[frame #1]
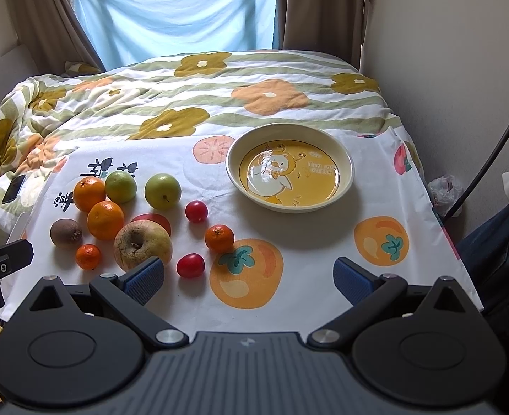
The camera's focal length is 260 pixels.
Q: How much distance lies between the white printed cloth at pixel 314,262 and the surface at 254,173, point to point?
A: 6.7 in.
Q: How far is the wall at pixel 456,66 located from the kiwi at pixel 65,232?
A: 44.6 in.
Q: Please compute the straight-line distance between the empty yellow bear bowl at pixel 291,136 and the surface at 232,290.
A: 11.4 in.
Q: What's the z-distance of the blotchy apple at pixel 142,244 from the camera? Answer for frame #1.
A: 11.1 in.
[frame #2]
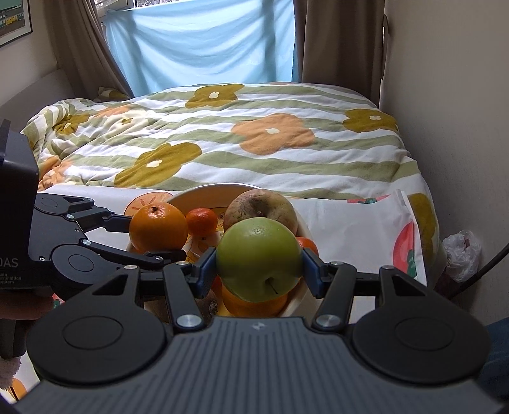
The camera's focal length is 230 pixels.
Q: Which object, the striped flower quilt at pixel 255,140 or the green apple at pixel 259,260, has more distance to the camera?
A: The striped flower quilt.
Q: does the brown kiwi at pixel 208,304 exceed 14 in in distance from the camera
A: No.
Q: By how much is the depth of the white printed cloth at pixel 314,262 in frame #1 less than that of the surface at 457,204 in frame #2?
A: 10.0 in.
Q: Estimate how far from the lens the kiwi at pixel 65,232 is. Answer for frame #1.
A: 12.3 in.
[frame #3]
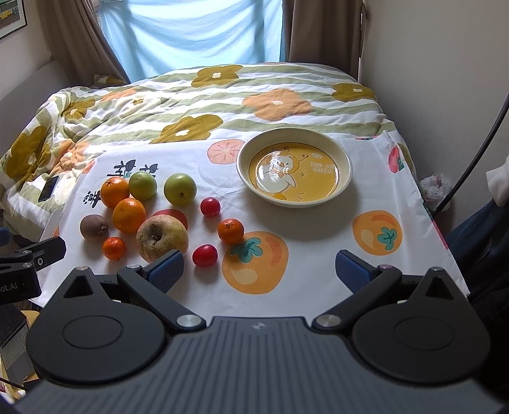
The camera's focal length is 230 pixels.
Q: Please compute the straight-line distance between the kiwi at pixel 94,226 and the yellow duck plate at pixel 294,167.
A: 14.3 in.
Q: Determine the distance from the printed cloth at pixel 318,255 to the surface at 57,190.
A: 37.0 in.
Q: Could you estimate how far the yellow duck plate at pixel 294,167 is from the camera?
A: 16.6 in.
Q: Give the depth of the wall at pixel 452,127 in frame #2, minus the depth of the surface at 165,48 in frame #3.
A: -30.8 in.
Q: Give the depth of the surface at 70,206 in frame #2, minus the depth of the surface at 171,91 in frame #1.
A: -32.9 in.
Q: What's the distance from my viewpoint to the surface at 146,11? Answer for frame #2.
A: 41.8 in.
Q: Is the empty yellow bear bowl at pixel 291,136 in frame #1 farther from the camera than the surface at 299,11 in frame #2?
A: No.
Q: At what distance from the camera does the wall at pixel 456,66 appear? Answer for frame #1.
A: 23.8 in.
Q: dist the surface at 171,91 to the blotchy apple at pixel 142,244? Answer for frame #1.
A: 36.2 in.
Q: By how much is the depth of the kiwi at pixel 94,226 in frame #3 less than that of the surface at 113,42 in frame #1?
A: 38.7 in.
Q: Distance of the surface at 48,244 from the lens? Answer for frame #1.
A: 13.2 in.
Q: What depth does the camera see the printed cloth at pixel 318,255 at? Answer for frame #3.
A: 12.4 in.
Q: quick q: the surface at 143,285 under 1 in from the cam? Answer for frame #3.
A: No.
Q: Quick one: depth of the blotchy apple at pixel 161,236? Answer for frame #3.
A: 11.1 in.
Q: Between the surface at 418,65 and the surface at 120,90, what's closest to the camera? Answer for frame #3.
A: The surface at 418,65.
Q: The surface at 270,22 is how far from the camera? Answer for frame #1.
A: 53.1 in.
